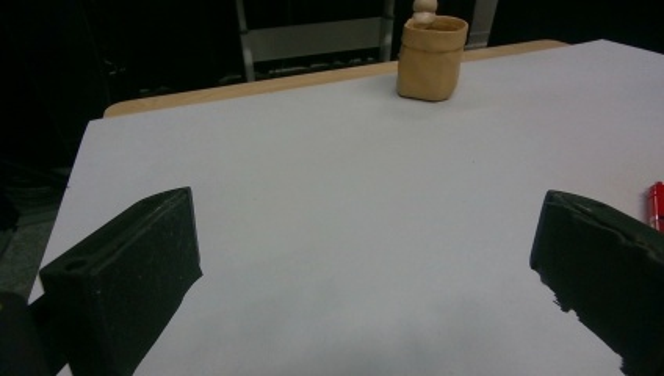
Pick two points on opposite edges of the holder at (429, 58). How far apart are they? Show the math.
Actual span ≈ 6.5 cm
Edge pixels: (401, 51), (460, 62)
Apparent span = sqrt((460 - 401)^2 + (62 - 51)^2) = 60 px
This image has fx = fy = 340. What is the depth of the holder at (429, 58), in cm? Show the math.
Distance = focal length * actual span / apparent span = 340 * 6.5 / 60 = 36.8 cm
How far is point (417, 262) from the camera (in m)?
0.216
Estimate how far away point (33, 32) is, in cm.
107.1
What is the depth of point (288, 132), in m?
0.351
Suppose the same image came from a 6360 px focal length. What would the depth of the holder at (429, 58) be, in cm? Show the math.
Distance = focal length * actual span / apparent span = 6360 * 6.5 / 60 = 689.0 cm
